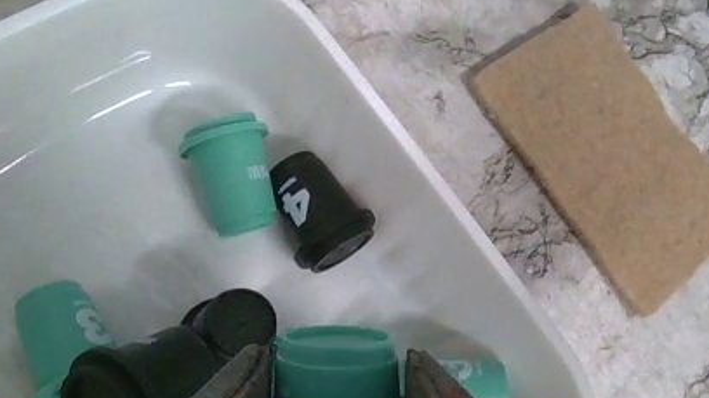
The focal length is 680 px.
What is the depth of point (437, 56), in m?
0.337
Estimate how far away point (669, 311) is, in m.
0.347
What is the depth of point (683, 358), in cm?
34.3
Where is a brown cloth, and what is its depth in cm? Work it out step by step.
Position in the image: (576, 108)
Opposite edges: (528, 42), (696, 266)
Apparent size = √((696 − 528)² + (266 − 42)²) = 280 px
Physical size ≈ 14.5 cm
Distance = focal length × physical size ÷ apparent size = 680 × 14.5 ÷ 280 = 35.2 cm
